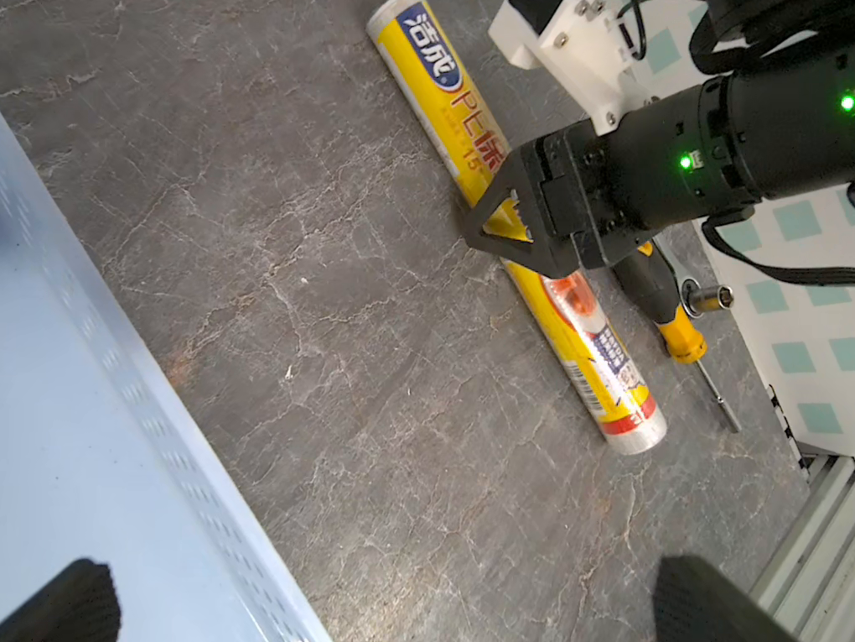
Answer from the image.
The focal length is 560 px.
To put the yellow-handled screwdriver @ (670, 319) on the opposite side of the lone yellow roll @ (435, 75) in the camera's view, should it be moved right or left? left
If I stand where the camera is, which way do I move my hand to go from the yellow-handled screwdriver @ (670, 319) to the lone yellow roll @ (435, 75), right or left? left
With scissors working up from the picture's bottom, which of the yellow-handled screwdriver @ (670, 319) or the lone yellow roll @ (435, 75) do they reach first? the yellow-handled screwdriver
